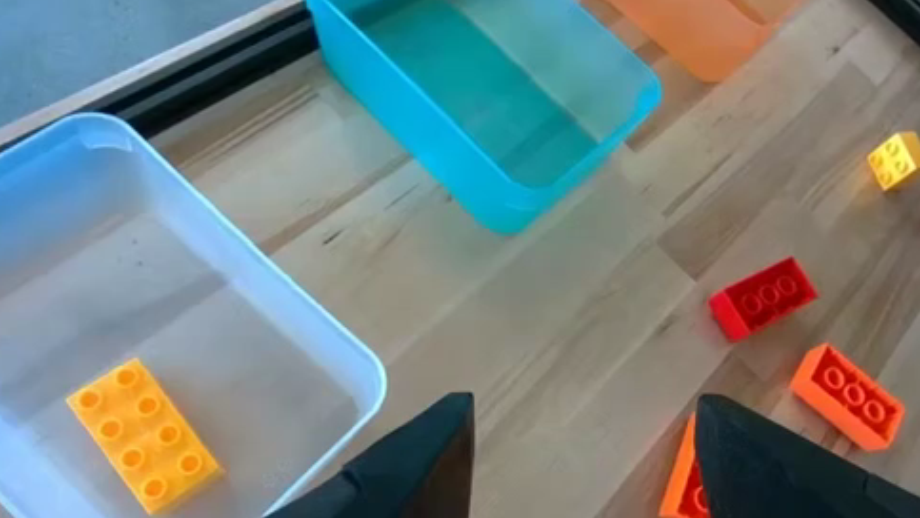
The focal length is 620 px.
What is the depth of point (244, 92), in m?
0.366
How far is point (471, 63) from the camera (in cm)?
41.9
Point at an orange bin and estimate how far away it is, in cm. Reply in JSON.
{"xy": [711, 14], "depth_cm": 42.5}
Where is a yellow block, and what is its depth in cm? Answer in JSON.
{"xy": [901, 159], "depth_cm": 46.5}
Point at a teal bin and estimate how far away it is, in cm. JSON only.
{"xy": [507, 90], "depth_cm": 41.8}
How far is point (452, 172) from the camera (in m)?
0.359
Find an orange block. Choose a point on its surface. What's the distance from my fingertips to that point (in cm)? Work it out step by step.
Where the fingertips would meet: at (596, 426), depth ~ 11.0 cm
Orange block: at (130, 418), depth ~ 27.0 cm
Ahead = object depth - fingertip depth = 27.0 - 11.0 = 16.0 cm
Right of the fingertips ~ -19.0 cm
Down from the fingertips ~ 2.5 cm
Total distance = sqrt(ahead**2 + right**2 + down**2) = sqrt(16.0**2 + (-19.0)**2 + 2.5**2) = 25.0 cm
